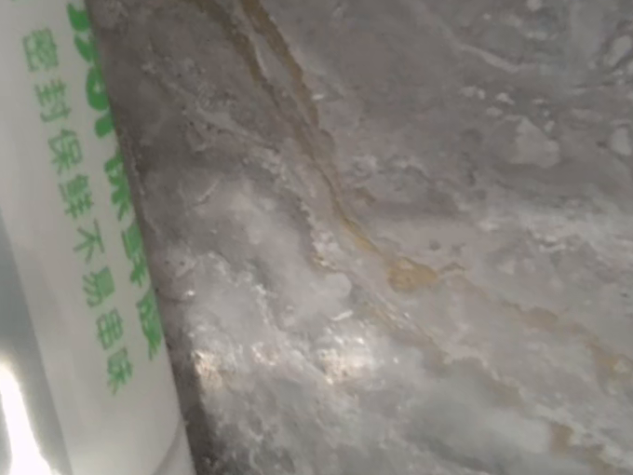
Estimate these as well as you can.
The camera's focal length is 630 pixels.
camera to the point at (101,156) distance pls
Report lengths in cm.
9.6

What is the distance between the camera and the point at (531,264) in cm?
15.3

Need depth of the point at (114,337) from the camera. Report lengths in cm.
10.3

depth from camera for the point at (299,80)
Report lengths in cm.
13.0

